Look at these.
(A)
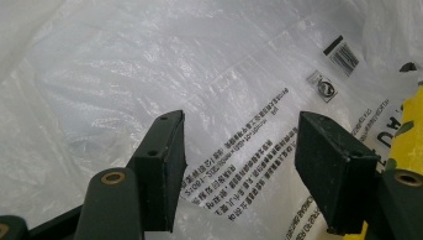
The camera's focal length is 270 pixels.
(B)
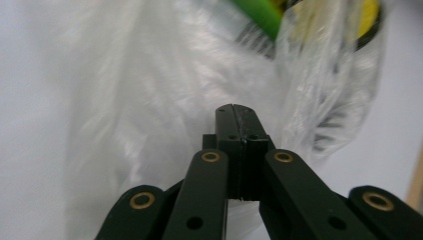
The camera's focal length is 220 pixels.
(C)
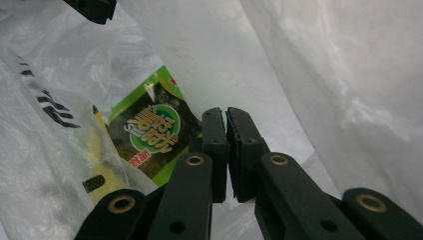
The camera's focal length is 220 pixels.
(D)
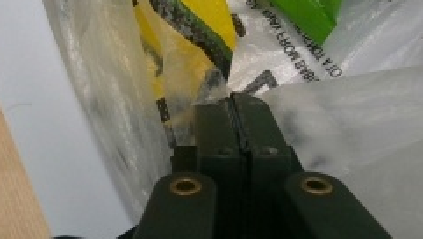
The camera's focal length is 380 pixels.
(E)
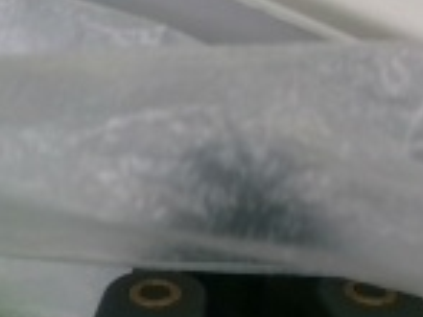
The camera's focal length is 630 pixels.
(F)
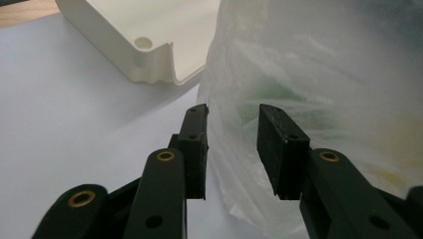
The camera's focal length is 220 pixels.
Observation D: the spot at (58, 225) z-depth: 11.5 cm.
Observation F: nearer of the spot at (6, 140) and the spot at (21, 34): The spot at (6, 140).
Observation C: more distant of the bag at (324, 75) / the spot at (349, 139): The bag at (324, 75).
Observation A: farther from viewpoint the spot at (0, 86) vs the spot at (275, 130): The spot at (275, 130).
